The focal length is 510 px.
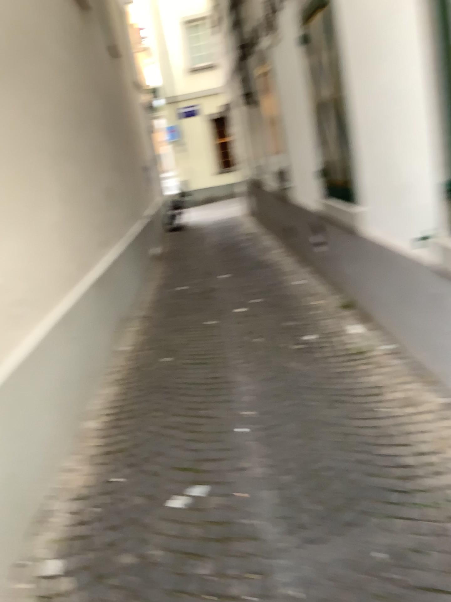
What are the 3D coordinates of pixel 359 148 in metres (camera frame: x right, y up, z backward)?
(0.96, 1.08, -3.64)

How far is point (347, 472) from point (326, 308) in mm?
2349

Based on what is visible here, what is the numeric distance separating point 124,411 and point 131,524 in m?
1.08

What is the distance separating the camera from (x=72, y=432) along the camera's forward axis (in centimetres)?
287

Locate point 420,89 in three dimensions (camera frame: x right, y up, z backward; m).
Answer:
(0.90, 0.97, -2.36)

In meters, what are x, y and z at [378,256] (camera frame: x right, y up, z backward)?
(1.06, 0.30, -3.53)

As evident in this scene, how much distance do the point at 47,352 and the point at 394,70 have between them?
2343 millimetres

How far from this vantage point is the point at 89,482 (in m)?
2.51

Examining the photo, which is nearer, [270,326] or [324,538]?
[324,538]

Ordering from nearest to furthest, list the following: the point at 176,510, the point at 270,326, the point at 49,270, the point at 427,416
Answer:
the point at 176,510
the point at 427,416
the point at 49,270
the point at 270,326

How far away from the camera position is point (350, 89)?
349 cm

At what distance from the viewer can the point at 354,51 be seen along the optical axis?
3.18m

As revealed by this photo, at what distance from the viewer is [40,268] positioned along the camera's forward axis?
9.60 feet

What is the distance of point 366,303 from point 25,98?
115 inches

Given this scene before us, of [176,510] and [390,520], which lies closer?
[390,520]

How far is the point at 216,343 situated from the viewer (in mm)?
4215

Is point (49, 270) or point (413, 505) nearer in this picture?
point (413, 505)

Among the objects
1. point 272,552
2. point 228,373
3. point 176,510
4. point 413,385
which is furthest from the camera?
point 228,373

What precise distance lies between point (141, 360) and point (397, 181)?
234 centimetres

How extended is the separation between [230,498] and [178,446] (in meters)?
0.56

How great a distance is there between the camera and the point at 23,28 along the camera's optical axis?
319cm

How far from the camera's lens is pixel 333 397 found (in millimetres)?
2949

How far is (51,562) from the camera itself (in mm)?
2020
